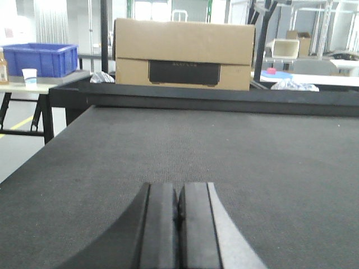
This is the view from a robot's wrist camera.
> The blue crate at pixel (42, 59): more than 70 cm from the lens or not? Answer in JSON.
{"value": true}
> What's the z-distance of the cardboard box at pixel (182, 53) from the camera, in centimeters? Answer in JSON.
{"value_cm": 90.9}
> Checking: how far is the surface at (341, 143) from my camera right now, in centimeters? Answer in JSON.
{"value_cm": 69.4}
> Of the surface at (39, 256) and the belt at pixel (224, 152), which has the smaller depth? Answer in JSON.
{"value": "surface at (39, 256)"}
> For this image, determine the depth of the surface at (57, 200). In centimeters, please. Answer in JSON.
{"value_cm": 40.3}
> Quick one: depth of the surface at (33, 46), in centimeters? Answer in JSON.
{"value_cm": 165.2}
